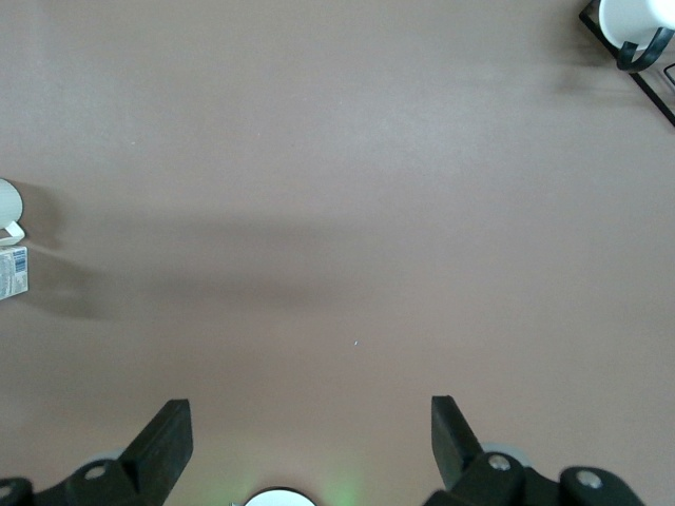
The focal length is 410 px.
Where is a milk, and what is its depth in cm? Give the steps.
Location: (12, 272)
Endpoints: (14, 247), (14, 295)
Span in the image = 295 - 247 = 48 px
Physical span ≈ 7.5 cm
Distance from the camera = focal length * physical span / span in the image = 410 * 7.5 / 48 = 64.1 cm
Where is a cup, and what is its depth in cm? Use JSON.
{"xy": [7, 201], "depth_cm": 57.2}
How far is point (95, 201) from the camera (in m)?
0.603
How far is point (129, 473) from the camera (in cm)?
11.0
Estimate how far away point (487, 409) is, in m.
0.657
